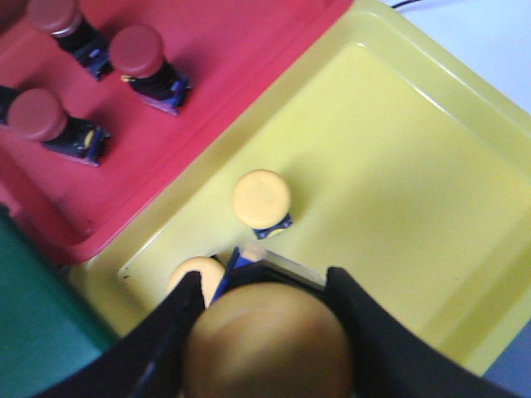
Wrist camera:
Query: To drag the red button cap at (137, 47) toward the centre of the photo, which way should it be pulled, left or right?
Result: right
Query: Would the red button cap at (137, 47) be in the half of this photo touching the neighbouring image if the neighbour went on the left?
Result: yes
